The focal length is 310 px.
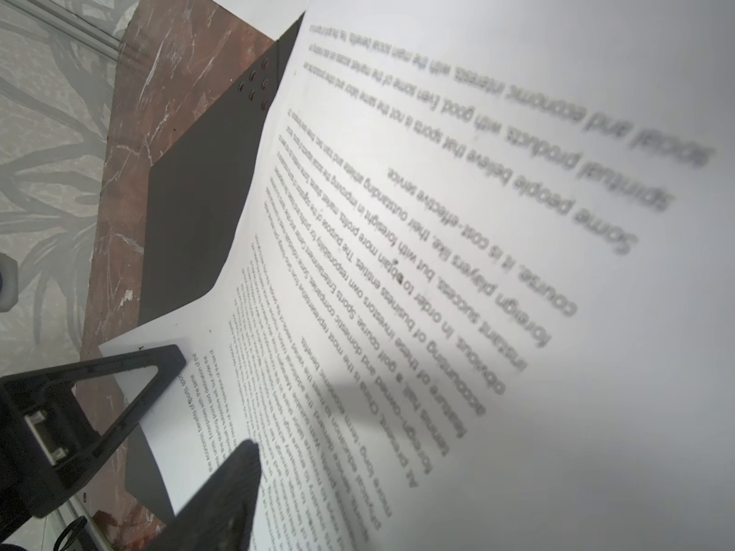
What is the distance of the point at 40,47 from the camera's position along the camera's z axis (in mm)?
543

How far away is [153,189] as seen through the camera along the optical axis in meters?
0.332

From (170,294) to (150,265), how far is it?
0.222ft

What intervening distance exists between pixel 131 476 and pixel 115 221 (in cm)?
32.3

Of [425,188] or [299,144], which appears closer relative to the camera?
[425,188]

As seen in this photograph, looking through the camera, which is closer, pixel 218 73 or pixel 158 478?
pixel 158 478

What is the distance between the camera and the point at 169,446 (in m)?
0.200

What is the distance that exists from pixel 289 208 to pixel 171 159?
0.798ft

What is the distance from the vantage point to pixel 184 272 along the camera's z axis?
257mm

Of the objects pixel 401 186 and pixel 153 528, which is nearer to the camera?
pixel 401 186

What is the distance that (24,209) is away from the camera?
50.6 cm

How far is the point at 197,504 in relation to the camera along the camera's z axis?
2.63 inches

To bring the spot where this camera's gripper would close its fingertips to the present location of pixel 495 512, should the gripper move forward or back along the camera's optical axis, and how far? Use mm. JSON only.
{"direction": "back", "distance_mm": 23}

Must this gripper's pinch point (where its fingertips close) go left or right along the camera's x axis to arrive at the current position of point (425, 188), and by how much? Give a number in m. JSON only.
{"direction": "right", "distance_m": 0.019}

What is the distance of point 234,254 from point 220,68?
0.173 metres

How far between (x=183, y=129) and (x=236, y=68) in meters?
0.101

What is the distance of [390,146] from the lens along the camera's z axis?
95mm

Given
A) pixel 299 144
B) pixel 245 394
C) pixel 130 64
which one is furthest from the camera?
pixel 130 64

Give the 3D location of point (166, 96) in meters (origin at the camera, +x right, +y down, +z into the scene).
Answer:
(-0.230, -0.192, 0.351)

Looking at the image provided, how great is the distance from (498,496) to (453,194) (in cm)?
6.6

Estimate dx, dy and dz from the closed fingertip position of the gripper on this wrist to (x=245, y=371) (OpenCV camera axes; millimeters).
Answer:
(-67, 0, 82)

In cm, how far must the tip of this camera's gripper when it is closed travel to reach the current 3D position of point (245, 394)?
10.3

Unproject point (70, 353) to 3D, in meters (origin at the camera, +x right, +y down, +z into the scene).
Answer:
(-0.525, 0.129, 0.533)

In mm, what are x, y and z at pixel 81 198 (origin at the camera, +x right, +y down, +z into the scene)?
(-535, -135, 566)

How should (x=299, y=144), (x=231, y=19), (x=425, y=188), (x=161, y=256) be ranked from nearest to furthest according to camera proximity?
(x=425, y=188), (x=299, y=144), (x=231, y=19), (x=161, y=256)

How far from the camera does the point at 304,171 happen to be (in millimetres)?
136

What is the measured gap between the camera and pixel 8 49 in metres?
0.512
